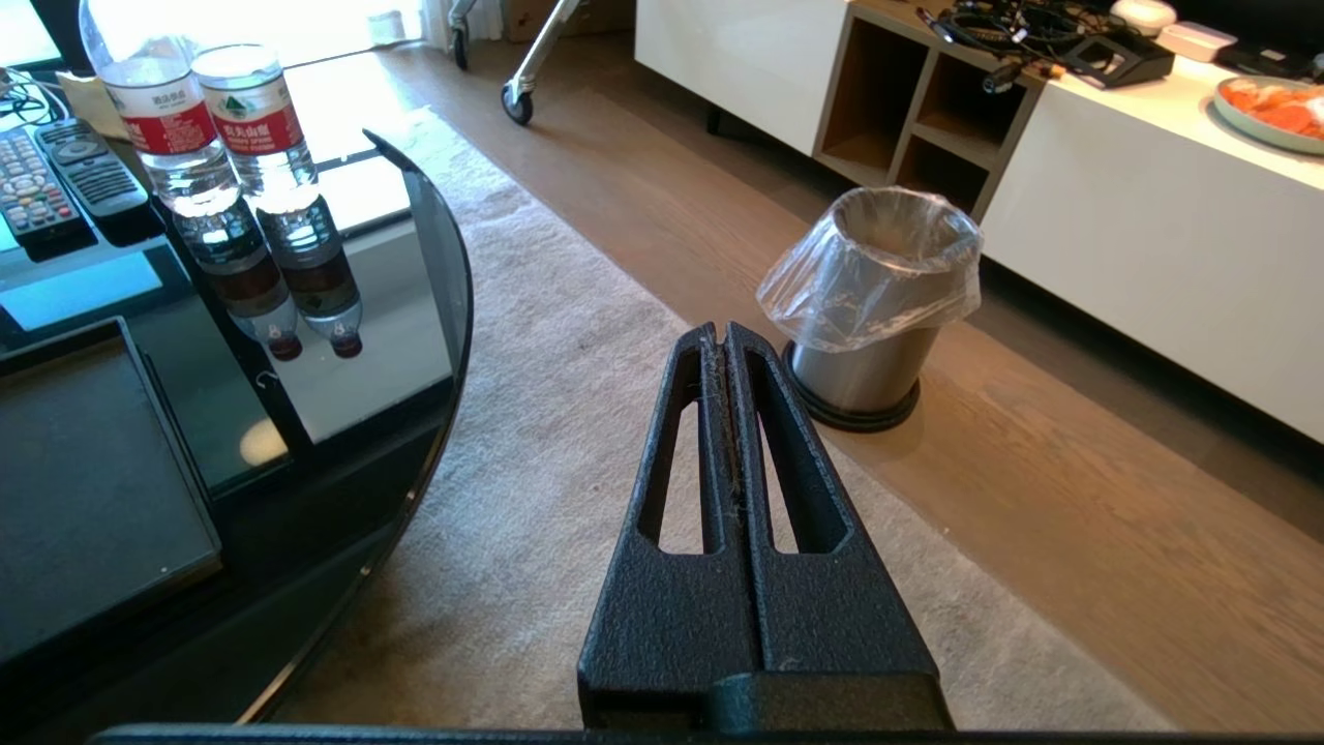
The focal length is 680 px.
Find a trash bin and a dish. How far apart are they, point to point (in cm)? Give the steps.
Trash bin: at (875, 280), depth ≈ 84.4 cm
Dish: at (1270, 107), depth ≈ 88.6 cm
Offset in the image plane ≈ 58.9 cm
Depth offset = 88.6 - 84.4 = 4.2 cm
Total distance = sqrt(offset in the image plane^2 + depth offset^2) = sqrt(58.9^2 + 4.2^2) = 59.0 cm
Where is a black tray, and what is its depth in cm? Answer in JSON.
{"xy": [108, 534], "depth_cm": 34.8}
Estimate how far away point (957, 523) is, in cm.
94.8
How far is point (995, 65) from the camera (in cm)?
102.8
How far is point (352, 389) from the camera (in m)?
0.46
